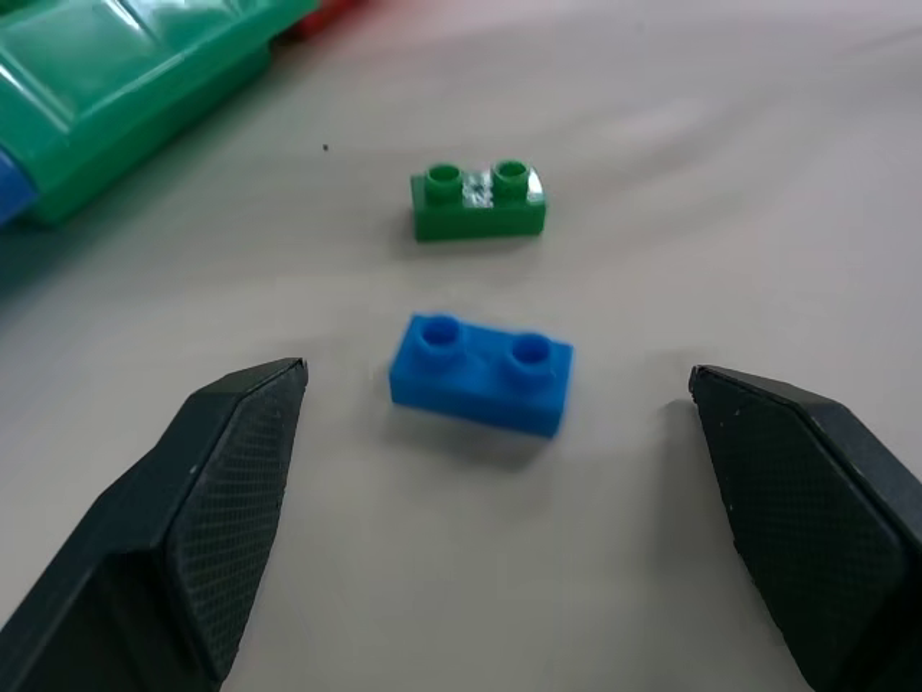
How long is the green block at (479, 201) from one end to the other?
Answer: About 1.3 inches
Would a 1.7 inches slot accommodate the green block at (479, 201) widthwise? (yes/no)
Answer: Yes
Quick one: depth of the blue block at (481, 374)?
Answer: About 4.1 inches
Tell me the distance from the camera to the green block at (479, 201).
Answer: About 5.5 inches
